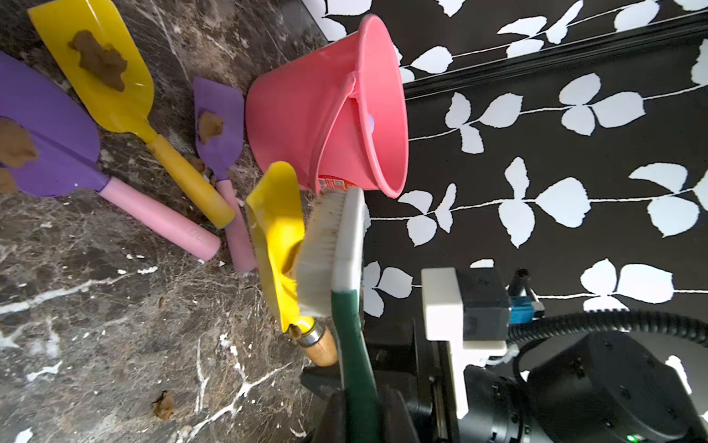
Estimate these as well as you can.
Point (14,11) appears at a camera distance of 21.3 centimetres.
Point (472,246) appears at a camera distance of 76.4 centimetres.
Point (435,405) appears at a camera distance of 20.1 centimetres.
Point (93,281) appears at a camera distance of 24.2 centimetres.
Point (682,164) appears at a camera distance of 62.6 centimetres.
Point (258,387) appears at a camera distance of 40.2 centimetres.
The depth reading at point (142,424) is 26.6 centimetres.
